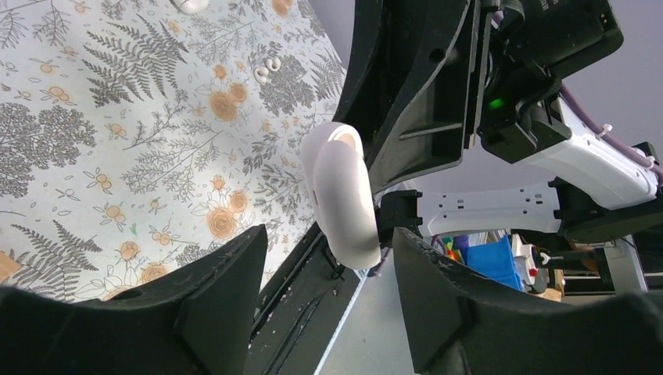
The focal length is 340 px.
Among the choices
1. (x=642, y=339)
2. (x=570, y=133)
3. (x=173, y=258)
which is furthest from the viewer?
(x=173, y=258)

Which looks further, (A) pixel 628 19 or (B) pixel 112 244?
(A) pixel 628 19

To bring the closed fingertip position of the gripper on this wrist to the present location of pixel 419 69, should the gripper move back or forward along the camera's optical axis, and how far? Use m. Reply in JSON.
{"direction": "forward", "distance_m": 0.022}

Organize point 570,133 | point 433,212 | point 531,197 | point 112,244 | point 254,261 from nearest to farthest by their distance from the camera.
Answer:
point 254,261 → point 570,133 → point 112,244 → point 531,197 → point 433,212

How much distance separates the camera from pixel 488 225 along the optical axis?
1.639 ft

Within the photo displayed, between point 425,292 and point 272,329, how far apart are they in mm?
420

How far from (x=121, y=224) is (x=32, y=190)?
80mm

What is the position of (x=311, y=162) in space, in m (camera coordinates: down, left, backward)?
(-0.012, 0.009, -0.145)

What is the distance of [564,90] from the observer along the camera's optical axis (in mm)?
313

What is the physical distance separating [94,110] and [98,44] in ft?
0.268

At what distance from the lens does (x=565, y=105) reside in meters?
0.318

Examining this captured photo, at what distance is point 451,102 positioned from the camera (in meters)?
0.191

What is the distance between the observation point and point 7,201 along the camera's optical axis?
0.954 ft

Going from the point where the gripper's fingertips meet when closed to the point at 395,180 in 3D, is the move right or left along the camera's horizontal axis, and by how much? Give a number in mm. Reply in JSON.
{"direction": "right", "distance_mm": 36}

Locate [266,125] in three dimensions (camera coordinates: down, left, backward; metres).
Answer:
(-0.106, 0.107, -0.545)

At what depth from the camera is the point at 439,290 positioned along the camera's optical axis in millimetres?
82

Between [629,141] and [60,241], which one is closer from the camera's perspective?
[60,241]

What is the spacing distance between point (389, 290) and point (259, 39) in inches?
21.35

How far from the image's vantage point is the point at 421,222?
1.733 ft

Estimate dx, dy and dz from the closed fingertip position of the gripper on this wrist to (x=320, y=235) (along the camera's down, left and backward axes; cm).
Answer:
(5.7, 2.0, -42.8)

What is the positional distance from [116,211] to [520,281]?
89.7cm

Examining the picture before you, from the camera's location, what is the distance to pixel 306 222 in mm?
563

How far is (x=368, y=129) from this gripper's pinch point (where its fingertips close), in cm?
8.0

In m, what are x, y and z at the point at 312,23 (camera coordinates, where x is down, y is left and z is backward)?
(-0.356, 0.044, -0.712)

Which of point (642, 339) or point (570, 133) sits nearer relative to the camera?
point (642, 339)

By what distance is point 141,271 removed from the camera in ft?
1.171

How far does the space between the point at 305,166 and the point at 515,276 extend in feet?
2.851
